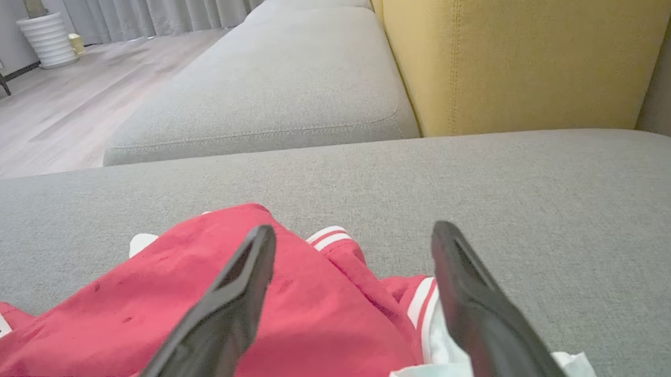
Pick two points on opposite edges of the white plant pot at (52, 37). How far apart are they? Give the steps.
Real size ≈ 28.7 cm
Edges: (31, 47), (67, 32)
Size in the image = √((67 - 31)² + (47 - 32)²) = 39 px
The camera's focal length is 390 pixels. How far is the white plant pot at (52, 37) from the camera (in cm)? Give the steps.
Depth = focal length × real size / size in the image = 390 × 28.7 / 39 = 287.0 cm
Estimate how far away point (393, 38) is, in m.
1.065
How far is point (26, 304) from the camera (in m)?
0.291
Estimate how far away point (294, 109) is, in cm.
66.1
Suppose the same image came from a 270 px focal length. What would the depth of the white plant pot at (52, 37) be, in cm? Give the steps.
Depth = focal length × real size / size in the image = 270 × 28.7 / 39 = 198.7 cm
